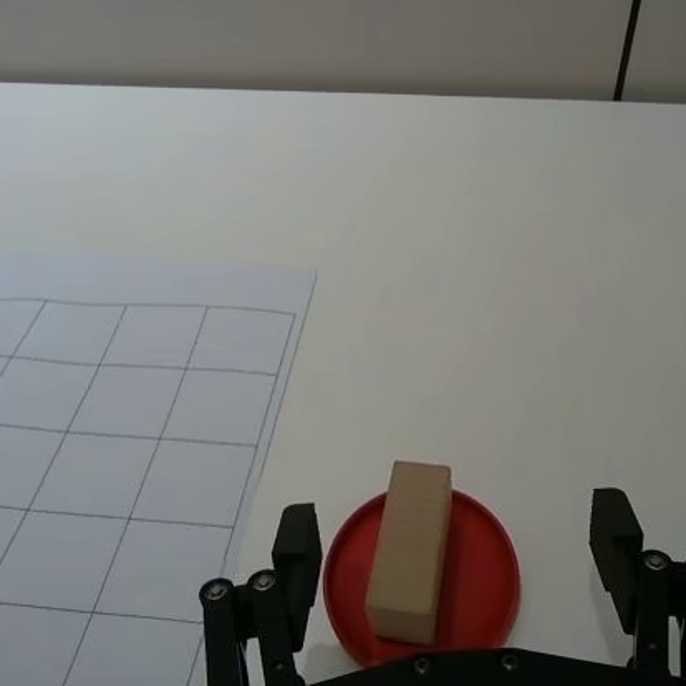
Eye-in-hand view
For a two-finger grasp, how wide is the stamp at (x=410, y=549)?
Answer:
2.1 cm, roughly.
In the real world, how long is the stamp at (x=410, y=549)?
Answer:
Around 5.4 cm, longest side.
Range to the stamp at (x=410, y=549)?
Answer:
19.6 cm.
